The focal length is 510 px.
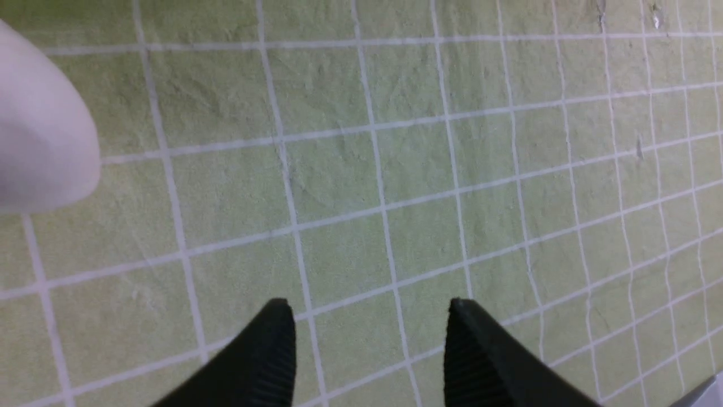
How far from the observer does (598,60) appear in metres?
0.336

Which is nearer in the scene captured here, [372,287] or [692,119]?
[372,287]

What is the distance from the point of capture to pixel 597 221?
337 mm

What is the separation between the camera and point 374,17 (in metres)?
0.246

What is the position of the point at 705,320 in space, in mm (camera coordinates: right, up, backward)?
(276, -89, -413)

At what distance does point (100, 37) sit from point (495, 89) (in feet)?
0.650

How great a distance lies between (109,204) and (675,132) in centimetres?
38.7

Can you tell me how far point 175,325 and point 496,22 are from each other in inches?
9.00

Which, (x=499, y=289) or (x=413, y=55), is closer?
(x=413, y=55)

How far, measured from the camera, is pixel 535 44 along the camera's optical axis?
0.304 m

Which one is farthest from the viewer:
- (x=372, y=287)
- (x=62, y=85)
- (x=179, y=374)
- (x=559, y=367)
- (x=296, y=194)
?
(x=559, y=367)

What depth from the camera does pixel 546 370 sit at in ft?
0.279

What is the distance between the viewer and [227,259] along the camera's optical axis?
0.211m

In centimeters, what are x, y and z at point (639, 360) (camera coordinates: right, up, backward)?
(19.6, -10.7, -36.4)

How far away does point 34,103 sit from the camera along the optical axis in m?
0.142

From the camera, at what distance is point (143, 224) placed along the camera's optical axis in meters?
0.194

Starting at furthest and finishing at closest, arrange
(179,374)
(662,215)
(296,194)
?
(662,215) → (296,194) → (179,374)

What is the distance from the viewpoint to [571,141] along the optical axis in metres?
0.323

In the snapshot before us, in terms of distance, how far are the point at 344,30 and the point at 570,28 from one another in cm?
16.4

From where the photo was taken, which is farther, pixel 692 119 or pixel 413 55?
pixel 692 119

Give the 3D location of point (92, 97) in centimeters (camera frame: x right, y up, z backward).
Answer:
(-9.8, 4.1, -18.5)

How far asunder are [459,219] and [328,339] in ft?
0.315

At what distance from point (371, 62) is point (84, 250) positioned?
0.148 m
